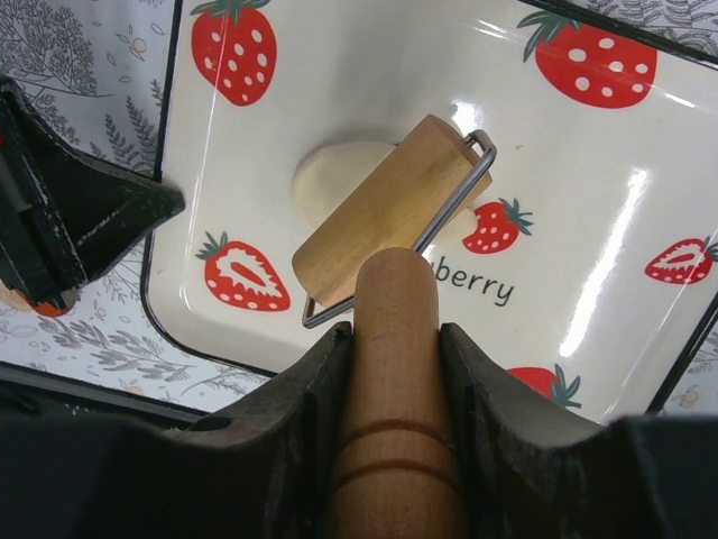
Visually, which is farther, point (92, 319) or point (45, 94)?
point (92, 319)

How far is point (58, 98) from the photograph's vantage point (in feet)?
0.99

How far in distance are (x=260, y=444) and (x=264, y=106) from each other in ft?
0.84

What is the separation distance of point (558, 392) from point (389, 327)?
0.834 ft

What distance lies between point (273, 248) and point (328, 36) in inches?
5.14

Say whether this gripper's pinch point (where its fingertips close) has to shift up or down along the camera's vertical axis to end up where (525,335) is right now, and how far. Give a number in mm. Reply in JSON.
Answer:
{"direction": "down", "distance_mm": 25}

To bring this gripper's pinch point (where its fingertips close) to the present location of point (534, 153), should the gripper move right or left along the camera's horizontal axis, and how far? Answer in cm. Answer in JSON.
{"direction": "right", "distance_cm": 9.1}

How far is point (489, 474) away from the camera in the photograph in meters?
0.07

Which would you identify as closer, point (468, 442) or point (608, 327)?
point (468, 442)

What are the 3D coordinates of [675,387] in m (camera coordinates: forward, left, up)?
(0.324, -0.225, -0.084)

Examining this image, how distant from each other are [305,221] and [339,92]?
80 mm

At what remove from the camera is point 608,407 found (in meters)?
0.33

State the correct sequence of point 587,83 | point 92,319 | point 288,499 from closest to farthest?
point 288,499, point 587,83, point 92,319

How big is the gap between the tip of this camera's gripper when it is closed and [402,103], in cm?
17.2

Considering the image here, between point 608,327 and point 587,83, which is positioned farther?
point 608,327

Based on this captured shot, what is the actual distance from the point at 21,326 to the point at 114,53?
0.679ft

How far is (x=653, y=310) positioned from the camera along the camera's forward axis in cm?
30.3

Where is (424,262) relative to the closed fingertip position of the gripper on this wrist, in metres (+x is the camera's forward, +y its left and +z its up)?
(0.011, -0.010, 0.022)

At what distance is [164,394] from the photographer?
0.37 metres

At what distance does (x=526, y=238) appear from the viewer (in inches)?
11.67

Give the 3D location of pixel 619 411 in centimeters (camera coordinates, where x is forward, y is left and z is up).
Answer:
(33.4, -18.9, -10.3)

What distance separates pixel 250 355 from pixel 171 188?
0.410 feet

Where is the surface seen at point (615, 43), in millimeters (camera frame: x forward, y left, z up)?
(250, -138, 122)

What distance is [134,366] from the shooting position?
367 mm

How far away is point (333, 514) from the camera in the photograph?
93 mm

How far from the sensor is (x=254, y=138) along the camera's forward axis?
29.5 centimetres

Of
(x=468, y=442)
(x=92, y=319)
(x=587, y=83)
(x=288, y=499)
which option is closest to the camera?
(x=288, y=499)
